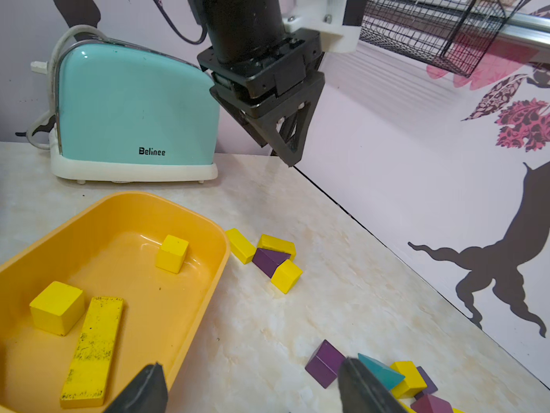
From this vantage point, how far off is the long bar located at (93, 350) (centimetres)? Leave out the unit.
23.1

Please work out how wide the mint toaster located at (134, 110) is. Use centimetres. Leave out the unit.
24.1

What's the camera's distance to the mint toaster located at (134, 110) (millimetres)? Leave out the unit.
398

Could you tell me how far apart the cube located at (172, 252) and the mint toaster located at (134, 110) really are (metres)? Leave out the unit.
0.219

